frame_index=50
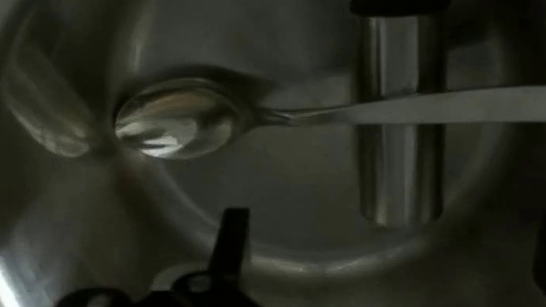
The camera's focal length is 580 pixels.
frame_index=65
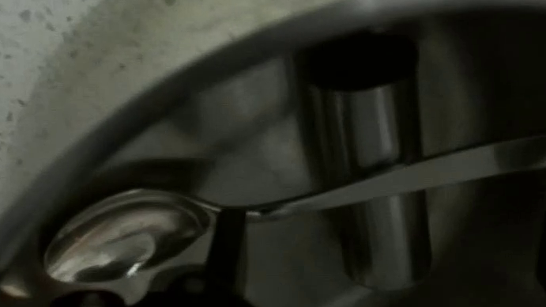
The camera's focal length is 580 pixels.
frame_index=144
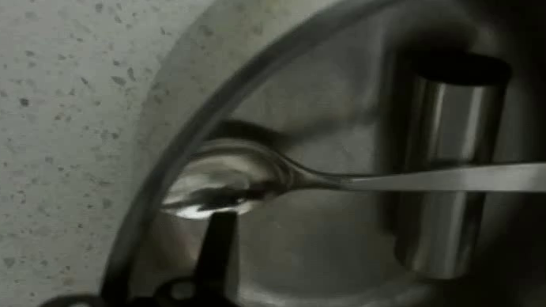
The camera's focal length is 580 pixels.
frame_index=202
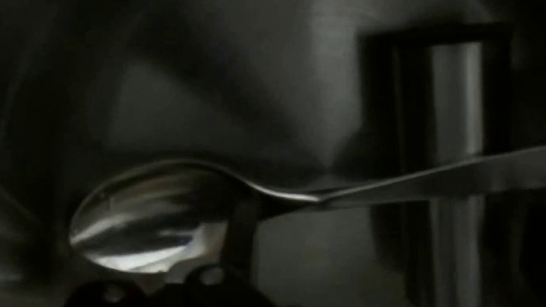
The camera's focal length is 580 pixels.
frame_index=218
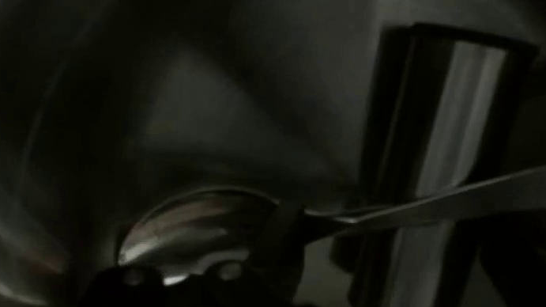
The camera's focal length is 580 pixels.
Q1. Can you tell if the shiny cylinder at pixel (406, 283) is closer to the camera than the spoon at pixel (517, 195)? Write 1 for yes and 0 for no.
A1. 0

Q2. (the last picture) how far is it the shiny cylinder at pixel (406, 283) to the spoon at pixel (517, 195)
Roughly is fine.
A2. Just about 4 cm.

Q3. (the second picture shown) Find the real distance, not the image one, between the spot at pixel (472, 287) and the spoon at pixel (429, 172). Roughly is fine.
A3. The distance is about 8 cm.

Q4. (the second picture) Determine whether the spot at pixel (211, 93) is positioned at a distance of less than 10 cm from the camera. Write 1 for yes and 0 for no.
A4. 0

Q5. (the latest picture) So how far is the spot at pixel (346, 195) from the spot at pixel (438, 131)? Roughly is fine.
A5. roughly 4 cm

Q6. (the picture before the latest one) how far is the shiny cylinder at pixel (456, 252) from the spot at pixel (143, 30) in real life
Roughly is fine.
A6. They're about 11 cm apart.

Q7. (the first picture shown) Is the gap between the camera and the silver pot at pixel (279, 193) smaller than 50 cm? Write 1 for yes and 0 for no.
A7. 1

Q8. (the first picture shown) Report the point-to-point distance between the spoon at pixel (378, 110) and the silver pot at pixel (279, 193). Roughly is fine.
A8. Straight line: 7 cm.

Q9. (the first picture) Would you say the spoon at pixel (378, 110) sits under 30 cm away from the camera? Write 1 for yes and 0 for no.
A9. 1

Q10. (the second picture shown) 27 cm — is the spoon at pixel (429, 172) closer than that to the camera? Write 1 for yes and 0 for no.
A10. 1

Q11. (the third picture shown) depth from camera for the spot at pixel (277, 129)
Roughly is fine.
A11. Its depth is about 21 cm.

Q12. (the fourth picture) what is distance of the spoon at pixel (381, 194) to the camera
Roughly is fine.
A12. Approximately 17 cm.

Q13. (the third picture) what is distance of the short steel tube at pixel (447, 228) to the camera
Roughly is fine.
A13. About 21 cm from the camera.

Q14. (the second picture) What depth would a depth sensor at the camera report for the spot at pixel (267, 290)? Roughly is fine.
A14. It's roughly 22 cm from the lens.

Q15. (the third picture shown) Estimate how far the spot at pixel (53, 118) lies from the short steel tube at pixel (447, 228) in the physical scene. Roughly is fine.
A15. It comes to 14 cm.

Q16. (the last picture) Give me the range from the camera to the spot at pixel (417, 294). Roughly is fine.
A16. Roughly 16 cm.

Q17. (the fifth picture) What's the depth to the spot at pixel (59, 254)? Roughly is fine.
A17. Depth: 17 cm.

